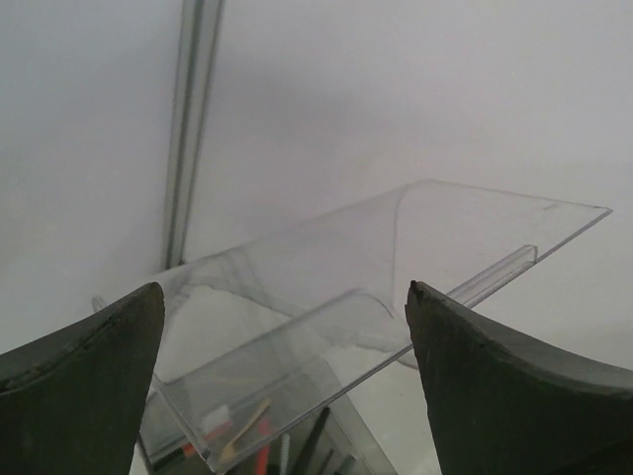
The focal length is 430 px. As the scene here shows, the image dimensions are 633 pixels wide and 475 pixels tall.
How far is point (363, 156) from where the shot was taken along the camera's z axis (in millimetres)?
497

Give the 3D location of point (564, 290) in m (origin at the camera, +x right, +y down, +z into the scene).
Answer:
(0.326, 0.070, 0.579)

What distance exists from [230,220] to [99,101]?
0.320 metres

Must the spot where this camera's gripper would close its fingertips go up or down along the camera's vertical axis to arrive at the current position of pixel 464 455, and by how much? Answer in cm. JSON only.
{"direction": "down", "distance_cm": 3.4}

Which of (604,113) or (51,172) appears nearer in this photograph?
(51,172)

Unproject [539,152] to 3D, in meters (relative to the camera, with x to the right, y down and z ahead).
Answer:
(0.228, -0.087, 0.451)

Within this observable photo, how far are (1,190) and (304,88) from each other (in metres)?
0.299

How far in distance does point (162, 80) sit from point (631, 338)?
0.693 meters

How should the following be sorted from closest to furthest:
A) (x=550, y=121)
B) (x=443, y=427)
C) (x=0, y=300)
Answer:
(x=443, y=427) → (x=0, y=300) → (x=550, y=121)

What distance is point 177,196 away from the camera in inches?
23.17

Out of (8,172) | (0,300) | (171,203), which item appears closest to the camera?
(8,172)

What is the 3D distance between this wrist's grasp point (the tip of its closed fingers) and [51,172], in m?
0.246

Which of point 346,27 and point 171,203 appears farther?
point 171,203

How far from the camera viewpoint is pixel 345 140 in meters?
0.486

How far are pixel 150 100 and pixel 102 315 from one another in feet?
1.185

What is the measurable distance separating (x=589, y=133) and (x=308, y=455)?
0.454 metres

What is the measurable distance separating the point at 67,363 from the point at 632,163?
20.38 inches

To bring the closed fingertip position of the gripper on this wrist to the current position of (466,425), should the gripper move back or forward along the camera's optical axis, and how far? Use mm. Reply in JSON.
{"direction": "back", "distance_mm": 47}

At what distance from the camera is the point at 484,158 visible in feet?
1.535

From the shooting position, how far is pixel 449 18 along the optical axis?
379 mm

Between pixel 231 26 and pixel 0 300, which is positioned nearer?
pixel 0 300

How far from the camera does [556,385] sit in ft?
0.223

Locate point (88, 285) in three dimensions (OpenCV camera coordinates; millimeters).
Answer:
(-247, 52, 443)

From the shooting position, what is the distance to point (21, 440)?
6.6cm

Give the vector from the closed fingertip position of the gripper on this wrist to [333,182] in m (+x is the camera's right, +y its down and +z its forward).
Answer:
(0.032, -0.087, 0.385)

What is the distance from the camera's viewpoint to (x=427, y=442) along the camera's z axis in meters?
0.687

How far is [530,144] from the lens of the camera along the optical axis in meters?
0.447
